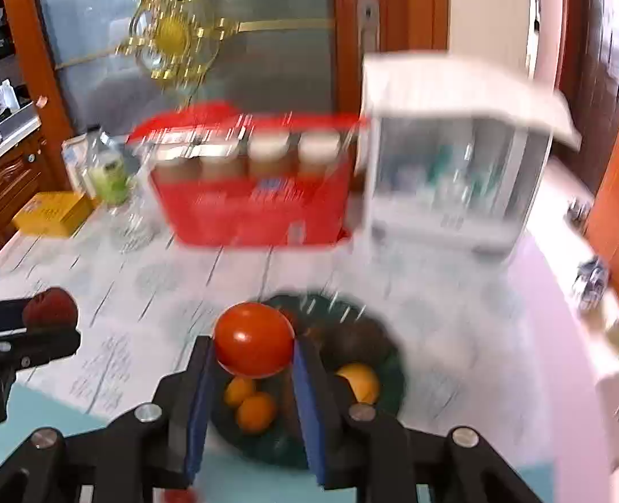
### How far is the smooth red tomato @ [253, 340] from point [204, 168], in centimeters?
39.5 centimeters

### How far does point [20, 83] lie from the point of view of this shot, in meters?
1.436 meters

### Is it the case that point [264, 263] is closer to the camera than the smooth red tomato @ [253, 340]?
no

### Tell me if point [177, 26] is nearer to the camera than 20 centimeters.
no

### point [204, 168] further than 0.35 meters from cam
yes

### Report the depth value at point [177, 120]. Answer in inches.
17.0 inches

